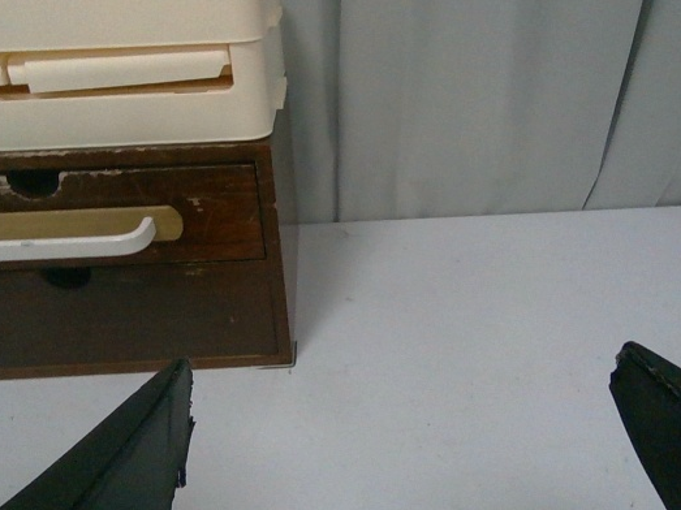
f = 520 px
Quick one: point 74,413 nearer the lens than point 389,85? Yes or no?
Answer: Yes.
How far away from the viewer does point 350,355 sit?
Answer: Its depth is about 50.5 cm.
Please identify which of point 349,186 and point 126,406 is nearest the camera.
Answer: Point 126,406 is closest.
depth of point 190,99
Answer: 35.2 cm or so.
